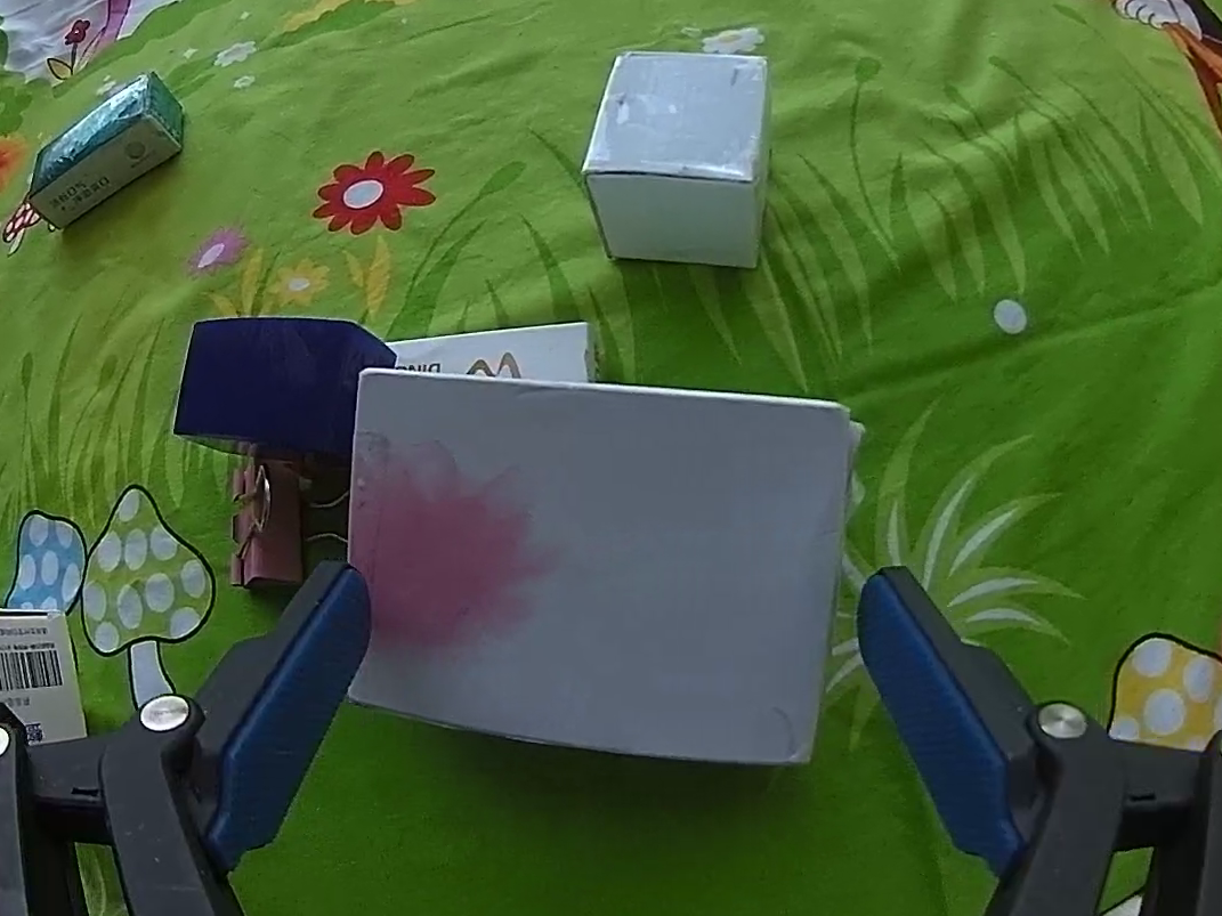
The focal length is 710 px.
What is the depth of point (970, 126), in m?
0.19
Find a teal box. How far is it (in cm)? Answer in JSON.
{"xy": [131, 132], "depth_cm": 21.0}
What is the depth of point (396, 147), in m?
0.21
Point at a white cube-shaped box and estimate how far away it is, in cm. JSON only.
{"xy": [677, 163], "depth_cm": 15.2}
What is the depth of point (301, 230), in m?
0.20
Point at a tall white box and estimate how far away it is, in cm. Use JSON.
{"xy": [588, 565], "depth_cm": 11.5}
